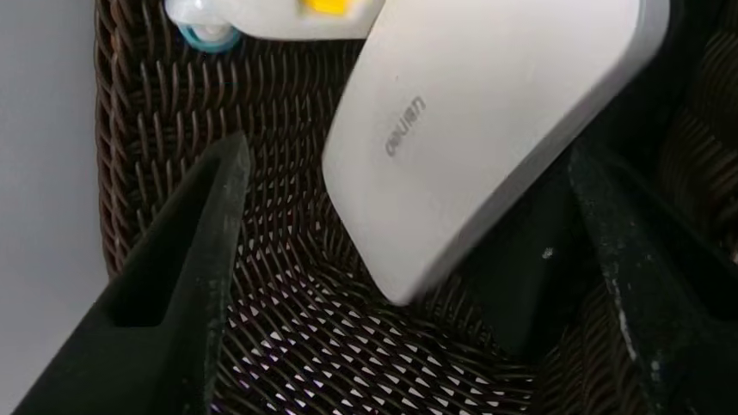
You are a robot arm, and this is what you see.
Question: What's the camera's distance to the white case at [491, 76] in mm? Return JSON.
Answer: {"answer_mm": 129}

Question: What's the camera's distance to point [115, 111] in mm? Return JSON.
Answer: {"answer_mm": 185}

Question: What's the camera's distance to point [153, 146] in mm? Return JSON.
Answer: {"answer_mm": 203}

